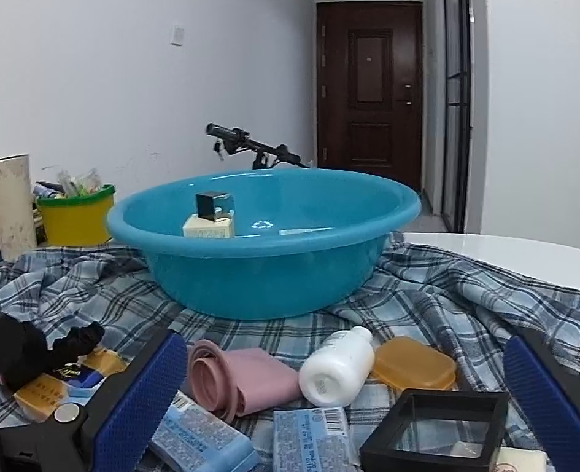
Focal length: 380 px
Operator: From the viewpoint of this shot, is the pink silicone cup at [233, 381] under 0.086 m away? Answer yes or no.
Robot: No.
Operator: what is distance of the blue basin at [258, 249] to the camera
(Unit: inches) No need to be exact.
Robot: It's about 10 in away.
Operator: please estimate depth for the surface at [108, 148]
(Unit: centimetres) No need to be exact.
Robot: It's about 107 cm away.
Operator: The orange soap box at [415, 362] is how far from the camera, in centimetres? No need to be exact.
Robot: Its depth is about 25 cm.
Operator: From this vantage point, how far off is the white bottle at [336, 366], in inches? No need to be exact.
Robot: Looks like 9 in.
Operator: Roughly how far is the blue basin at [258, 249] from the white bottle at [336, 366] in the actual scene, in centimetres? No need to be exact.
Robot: I'd say 10 cm.
